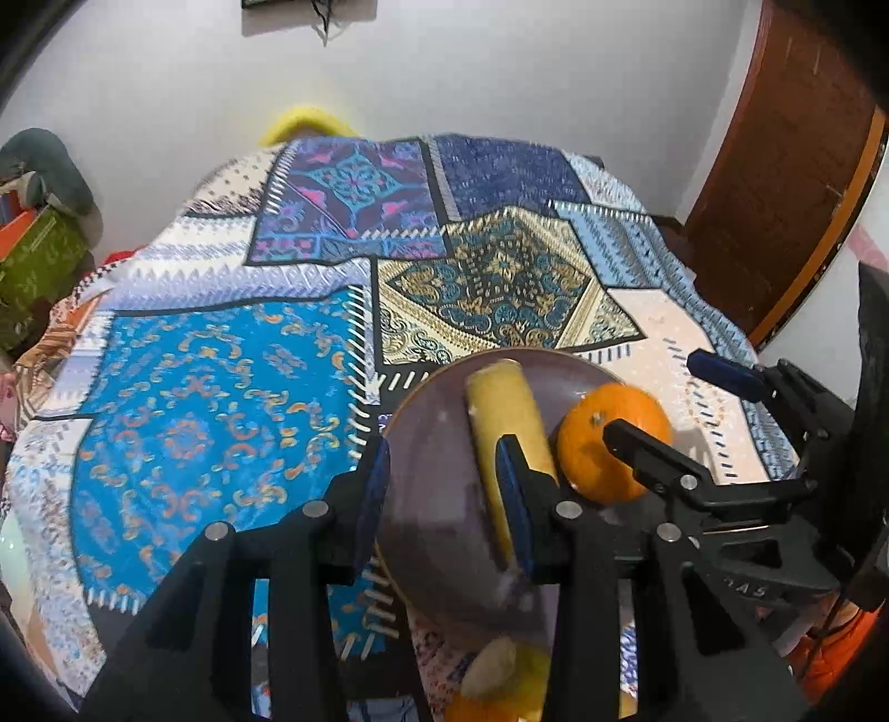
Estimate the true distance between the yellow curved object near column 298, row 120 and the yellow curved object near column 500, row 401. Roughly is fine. ~44 inches.
